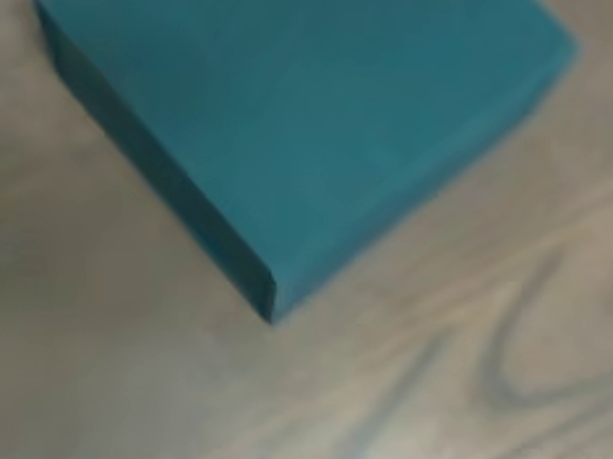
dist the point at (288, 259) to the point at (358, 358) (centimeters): 9.7
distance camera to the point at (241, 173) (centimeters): 38.3
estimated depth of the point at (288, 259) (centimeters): 37.2
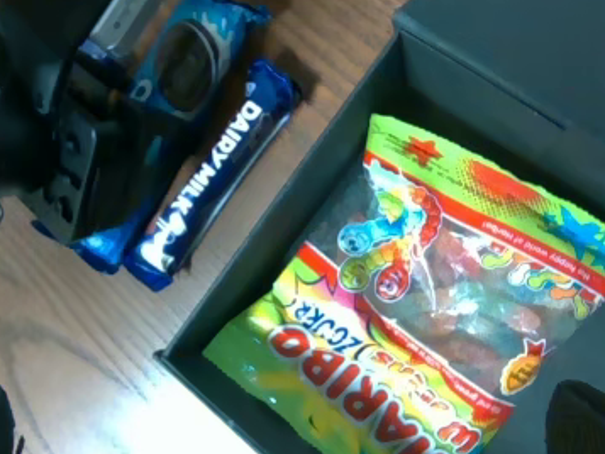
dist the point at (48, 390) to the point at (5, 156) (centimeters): 19.6
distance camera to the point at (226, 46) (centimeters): 30.2
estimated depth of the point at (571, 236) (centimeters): 26.5
